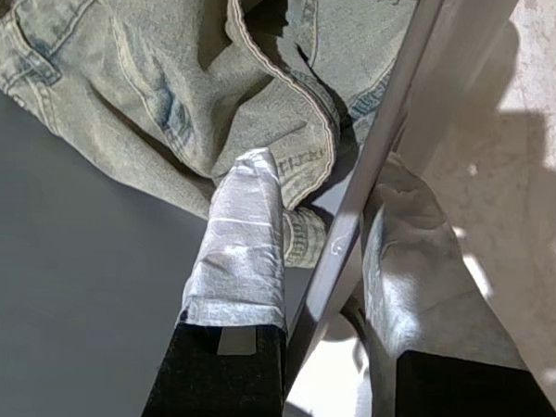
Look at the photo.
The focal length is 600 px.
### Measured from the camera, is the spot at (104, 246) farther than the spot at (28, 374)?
yes

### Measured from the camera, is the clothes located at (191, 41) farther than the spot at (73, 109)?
no

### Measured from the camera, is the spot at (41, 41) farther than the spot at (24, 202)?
yes

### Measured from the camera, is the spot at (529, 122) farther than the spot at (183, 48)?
yes

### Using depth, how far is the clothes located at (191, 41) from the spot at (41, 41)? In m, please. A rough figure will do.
~0.11 m

